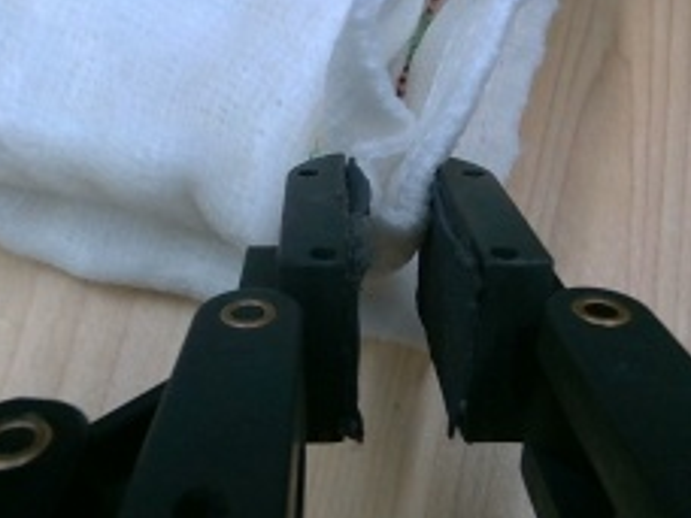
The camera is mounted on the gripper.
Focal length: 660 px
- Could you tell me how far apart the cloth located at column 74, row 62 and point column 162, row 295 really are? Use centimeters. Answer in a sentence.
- Point column 162, row 295 lies at a distance from the cloth located at column 74, row 62 of about 4.8 centimeters.
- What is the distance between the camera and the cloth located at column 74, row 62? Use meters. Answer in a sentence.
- Along the camera's viewing axis, the cloth located at column 74, row 62 is 0.118 meters out.
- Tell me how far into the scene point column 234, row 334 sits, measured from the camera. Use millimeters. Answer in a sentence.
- From where the picture was taken, point column 234, row 334 is about 68 millimeters away.
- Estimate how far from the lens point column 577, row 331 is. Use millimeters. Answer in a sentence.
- Point column 577, row 331 lies at roughly 70 millimeters from the camera.
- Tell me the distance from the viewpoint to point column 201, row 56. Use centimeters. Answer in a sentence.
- The camera is separated from point column 201, row 56 by 11.9 centimeters.
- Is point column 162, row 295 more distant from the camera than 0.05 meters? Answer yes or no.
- yes
